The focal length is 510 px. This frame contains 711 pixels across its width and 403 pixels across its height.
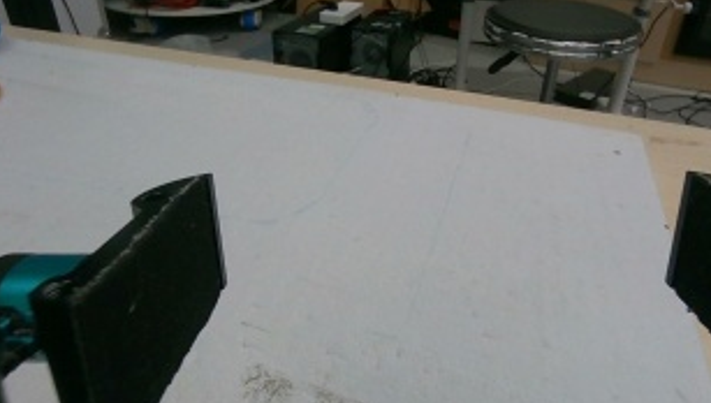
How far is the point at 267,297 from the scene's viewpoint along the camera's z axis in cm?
22.9

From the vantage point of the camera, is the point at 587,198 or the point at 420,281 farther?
the point at 587,198

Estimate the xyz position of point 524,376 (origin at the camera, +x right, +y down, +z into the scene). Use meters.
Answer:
(0.065, 0.067, 0.193)

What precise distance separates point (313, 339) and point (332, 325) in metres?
0.010

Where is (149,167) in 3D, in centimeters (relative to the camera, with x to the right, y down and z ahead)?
(-12.8, -2.1, 32.3)

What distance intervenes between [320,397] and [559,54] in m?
0.900

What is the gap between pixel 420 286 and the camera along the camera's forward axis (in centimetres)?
23.5

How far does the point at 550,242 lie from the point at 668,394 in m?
0.094

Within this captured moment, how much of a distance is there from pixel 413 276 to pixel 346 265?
33mm

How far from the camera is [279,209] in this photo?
0.286m

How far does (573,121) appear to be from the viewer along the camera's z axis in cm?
39.5

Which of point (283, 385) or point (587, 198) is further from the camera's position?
point (587, 198)

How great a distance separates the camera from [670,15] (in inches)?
80.46

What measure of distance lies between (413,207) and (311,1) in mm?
2549

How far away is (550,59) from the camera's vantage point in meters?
0.952

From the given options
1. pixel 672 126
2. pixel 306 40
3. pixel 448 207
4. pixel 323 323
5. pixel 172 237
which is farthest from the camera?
pixel 306 40

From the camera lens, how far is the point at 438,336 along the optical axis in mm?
210

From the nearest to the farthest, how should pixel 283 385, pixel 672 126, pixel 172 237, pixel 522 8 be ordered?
pixel 172 237 → pixel 283 385 → pixel 672 126 → pixel 522 8

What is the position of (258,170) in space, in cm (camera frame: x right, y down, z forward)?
(-6.0, -2.0, 32.0)

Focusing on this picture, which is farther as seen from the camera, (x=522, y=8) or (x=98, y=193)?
(x=522, y=8)

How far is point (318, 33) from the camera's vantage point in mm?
1590

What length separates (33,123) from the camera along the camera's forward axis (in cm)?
37.3

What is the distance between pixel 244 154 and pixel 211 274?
0.259 m
